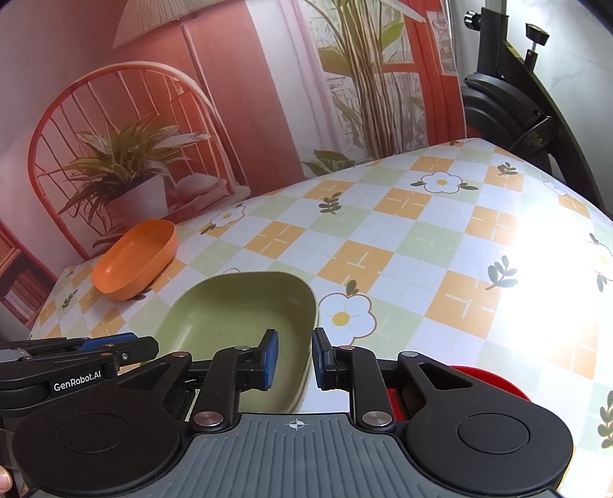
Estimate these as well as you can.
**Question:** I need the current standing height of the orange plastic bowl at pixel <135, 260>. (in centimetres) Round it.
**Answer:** 3 cm.

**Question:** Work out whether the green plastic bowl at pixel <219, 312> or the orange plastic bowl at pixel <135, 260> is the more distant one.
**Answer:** The orange plastic bowl.

